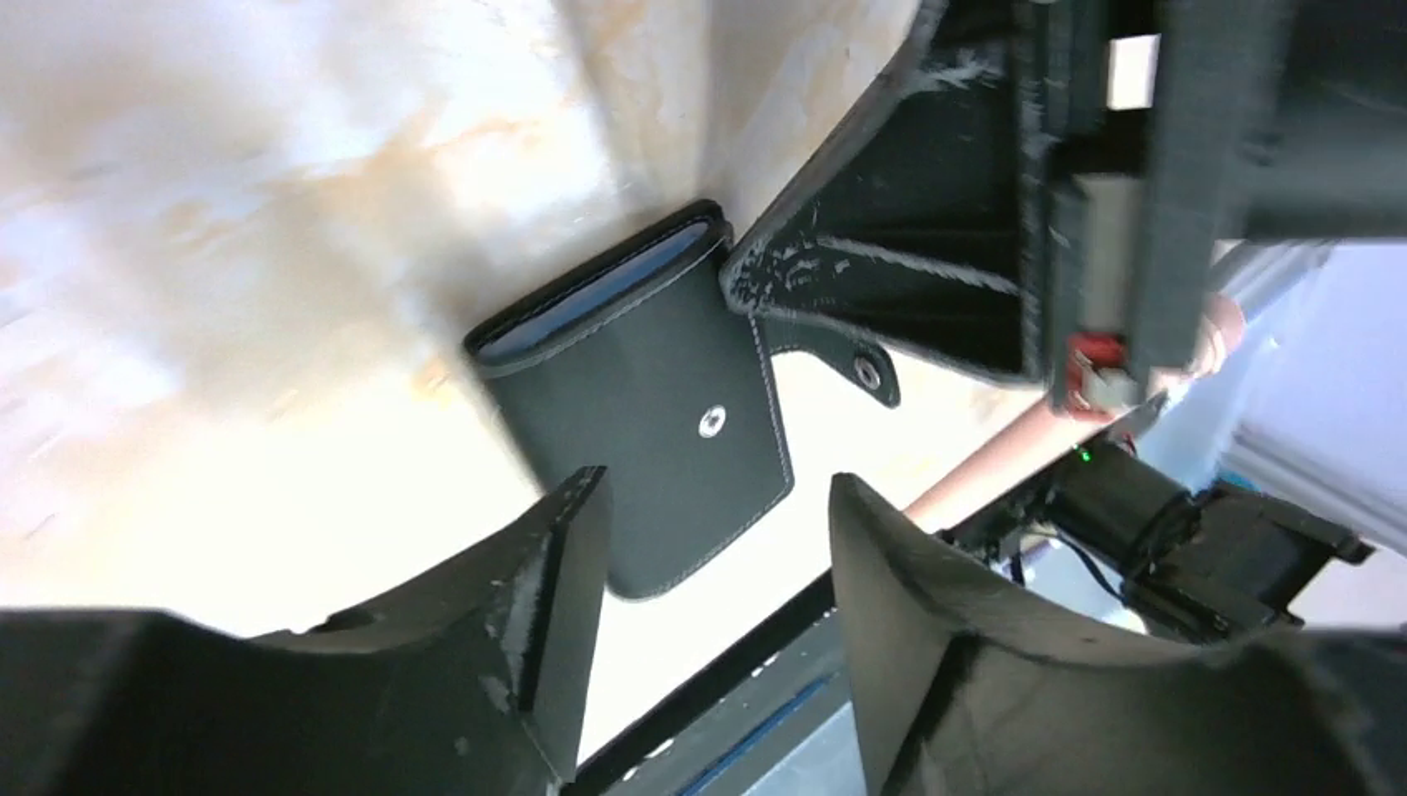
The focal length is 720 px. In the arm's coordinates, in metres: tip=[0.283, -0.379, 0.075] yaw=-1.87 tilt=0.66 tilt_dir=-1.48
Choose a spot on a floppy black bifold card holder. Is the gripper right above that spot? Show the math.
Floppy black bifold card holder: at (623, 365)
Going straight down, the gripper lands at: (616, 394)
Offset right in the picture ≈ 0.002 m
Offset up in the picture ≈ 0.007 m
Picture right, in the arm's axes = (cos(yaw), sin(yaw)) = (cos(-1.87), sin(-1.87)) = (-0.295, -0.956)
Picture up, in the arm's axes = (-sin(yaw), cos(yaw)) = (0.956, -0.295)
Move = offset right × picture right + offset up × picture up = 0.002 × (-0.295, -0.956) + 0.007 × (0.956, -0.295) = (0.006, -0.004) m
New position = tip + move = (0.283, -0.379) + (0.006, -0.004) = (0.289, -0.383) m
Distance to move = √(0.006² + (-0.004)²) = 0.007 m
Lined up (within 0.02 m)? 0.007 < 0.02, so yes
